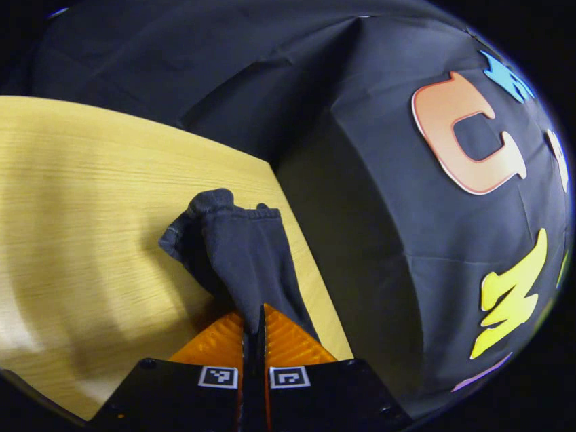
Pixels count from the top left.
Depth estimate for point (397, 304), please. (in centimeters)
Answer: Point (397, 304) sits about 35.1 centimeters away.
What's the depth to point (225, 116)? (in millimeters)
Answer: 462 millimeters, roughly.
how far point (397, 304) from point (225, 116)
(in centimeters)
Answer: Roughly 60.2 centimeters in a straight line.
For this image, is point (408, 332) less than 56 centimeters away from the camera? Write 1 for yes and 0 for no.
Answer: 1
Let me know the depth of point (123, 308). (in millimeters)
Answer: Its depth is about 87 millimeters.
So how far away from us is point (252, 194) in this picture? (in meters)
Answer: It's 0.323 meters away.
